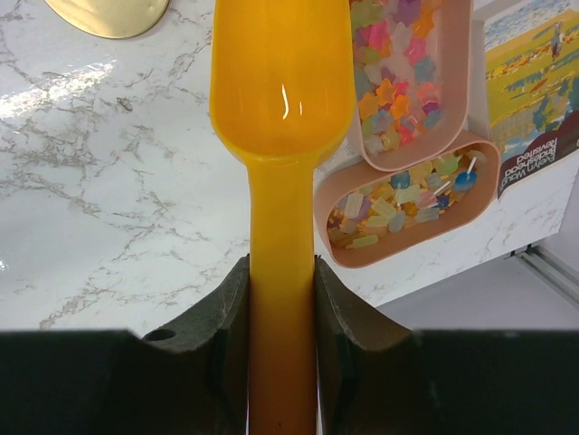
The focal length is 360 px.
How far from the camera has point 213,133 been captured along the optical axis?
0.296 meters

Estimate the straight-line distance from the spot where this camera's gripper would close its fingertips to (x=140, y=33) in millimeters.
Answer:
194

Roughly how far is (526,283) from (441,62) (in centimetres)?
40.9

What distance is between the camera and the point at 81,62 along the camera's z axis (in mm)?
243

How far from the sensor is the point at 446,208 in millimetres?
387

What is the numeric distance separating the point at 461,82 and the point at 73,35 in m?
0.294

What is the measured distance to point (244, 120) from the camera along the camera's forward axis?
0.137m

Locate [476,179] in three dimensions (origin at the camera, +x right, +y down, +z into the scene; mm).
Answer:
(199, -41, 371)

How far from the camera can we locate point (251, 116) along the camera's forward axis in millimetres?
137

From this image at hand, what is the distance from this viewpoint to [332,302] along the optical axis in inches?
3.69

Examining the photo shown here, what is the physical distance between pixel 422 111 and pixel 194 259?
0.859 ft

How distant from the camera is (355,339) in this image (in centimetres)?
6.6

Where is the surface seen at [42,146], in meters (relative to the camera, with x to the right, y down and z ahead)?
(-0.187, -0.055, 0.265)

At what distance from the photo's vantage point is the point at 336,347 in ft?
0.221

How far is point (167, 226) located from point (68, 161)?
0.098 metres

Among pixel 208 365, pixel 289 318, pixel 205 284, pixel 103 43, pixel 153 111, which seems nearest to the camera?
pixel 208 365

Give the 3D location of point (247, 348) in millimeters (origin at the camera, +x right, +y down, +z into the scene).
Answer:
(-12, 39, 107)

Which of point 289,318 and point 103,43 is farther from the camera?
point 103,43

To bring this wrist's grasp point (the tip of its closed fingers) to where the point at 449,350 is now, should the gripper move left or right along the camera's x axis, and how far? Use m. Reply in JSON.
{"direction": "right", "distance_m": 0.017}

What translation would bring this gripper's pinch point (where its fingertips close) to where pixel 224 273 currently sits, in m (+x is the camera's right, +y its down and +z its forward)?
(-0.067, 0.039, 0.236)

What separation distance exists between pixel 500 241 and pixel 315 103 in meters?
0.465

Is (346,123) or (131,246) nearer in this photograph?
(346,123)

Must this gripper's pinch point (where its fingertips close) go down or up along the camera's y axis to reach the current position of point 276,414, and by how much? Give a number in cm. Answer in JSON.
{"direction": "down", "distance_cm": 4.2}

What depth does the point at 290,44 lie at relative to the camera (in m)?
0.140

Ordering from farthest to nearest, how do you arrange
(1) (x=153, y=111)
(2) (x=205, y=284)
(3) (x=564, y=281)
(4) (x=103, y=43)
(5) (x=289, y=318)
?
(3) (x=564, y=281), (2) (x=205, y=284), (1) (x=153, y=111), (4) (x=103, y=43), (5) (x=289, y=318)

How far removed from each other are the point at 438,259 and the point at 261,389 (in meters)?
0.419

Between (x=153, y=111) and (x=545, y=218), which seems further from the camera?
(x=545, y=218)
